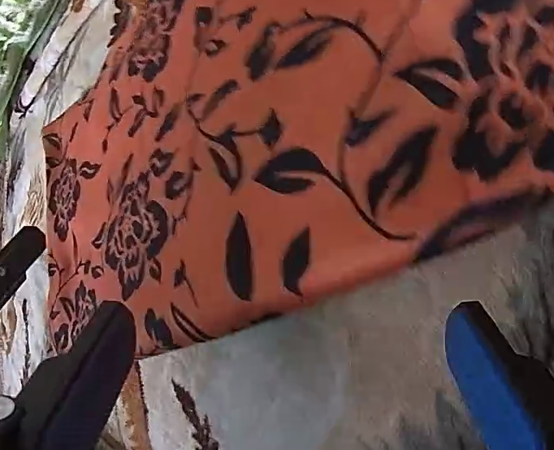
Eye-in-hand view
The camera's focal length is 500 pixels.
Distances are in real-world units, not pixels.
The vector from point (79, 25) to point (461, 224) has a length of 59.8 centimetres.
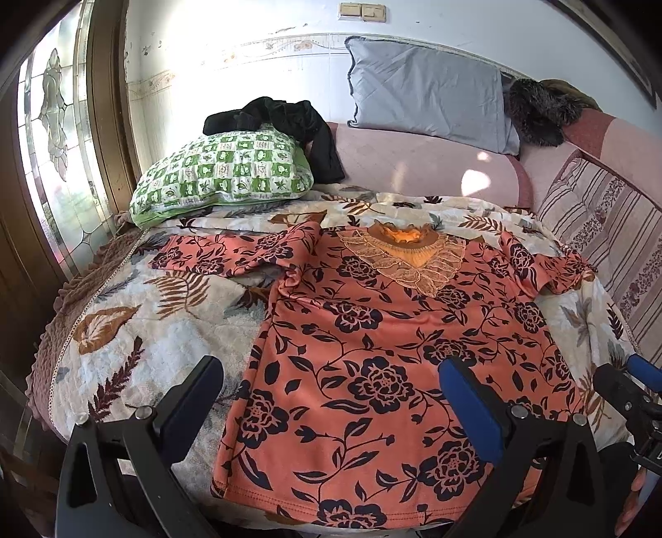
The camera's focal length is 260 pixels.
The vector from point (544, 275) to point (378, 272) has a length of 32.4 centimetres.
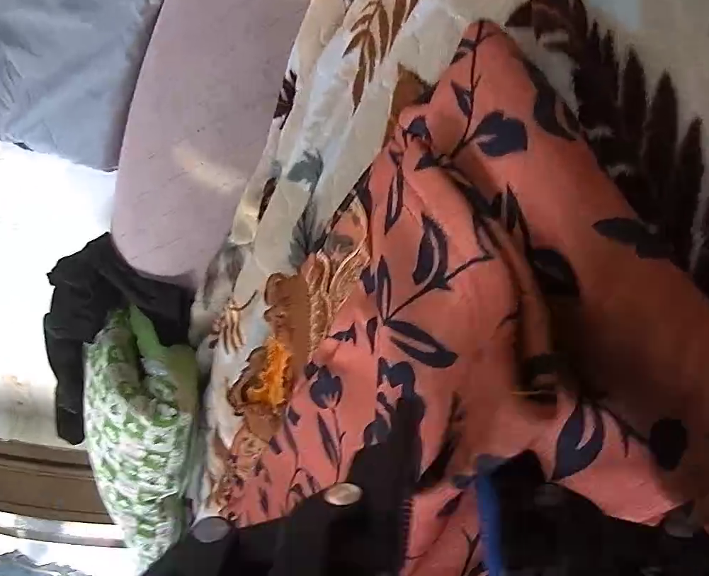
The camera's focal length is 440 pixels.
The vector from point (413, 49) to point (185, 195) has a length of 33.7 centimetres.
